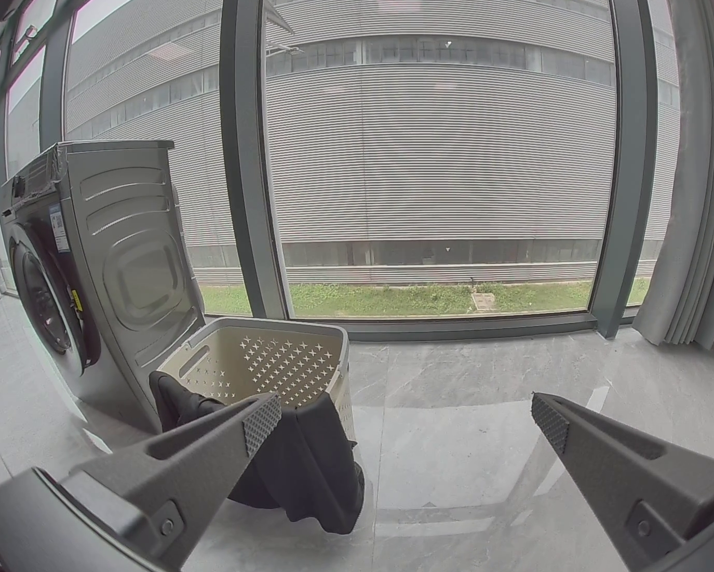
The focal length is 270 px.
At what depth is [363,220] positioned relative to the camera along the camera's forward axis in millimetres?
993

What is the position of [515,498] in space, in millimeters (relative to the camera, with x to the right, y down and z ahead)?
(343, 507, 470)

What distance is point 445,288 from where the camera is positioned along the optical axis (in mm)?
1060

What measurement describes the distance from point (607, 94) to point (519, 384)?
3.841 feet

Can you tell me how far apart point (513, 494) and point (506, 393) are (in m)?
0.34

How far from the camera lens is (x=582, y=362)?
797mm

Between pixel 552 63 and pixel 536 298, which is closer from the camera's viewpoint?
pixel 552 63

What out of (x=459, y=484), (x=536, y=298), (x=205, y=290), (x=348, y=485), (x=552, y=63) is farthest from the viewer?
(x=205, y=290)

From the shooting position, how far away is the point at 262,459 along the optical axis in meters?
0.41

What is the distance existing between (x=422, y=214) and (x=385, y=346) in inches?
21.38

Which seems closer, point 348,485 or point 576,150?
point 348,485

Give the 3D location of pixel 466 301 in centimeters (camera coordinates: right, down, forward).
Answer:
(45.3, 7.2, 107.2)

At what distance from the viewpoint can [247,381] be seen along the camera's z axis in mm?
740

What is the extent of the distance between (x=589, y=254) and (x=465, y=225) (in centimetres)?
59.8

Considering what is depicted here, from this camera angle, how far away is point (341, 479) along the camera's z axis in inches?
16.34

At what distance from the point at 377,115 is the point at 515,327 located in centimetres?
99.4

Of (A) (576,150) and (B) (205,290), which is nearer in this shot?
(A) (576,150)

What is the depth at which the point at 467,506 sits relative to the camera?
0.49 metres

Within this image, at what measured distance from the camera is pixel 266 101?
86.0 centimetres

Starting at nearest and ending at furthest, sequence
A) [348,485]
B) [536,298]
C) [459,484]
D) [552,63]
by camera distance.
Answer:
1. [348,485]
2. [459,484]
3. [552,63]
4. [536,298]

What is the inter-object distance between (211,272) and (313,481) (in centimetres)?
105.3

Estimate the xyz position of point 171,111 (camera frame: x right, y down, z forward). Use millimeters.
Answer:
(-821, -707, 903)

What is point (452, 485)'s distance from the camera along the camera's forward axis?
1.777 feet
